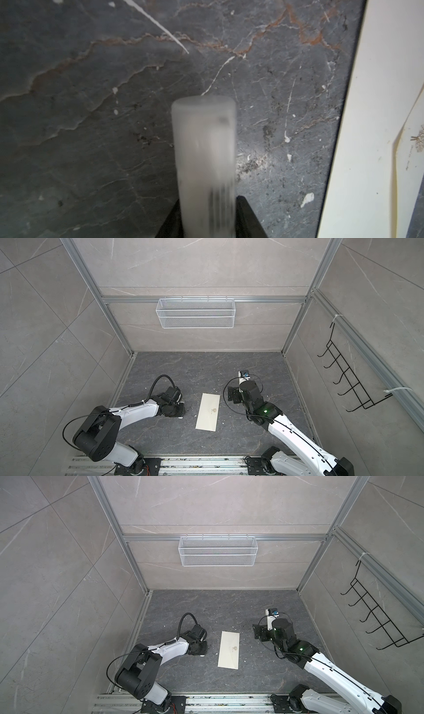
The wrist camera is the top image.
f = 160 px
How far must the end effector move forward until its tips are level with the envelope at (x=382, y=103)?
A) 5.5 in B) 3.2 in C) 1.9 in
C)
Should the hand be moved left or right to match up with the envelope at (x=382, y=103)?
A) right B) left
A)
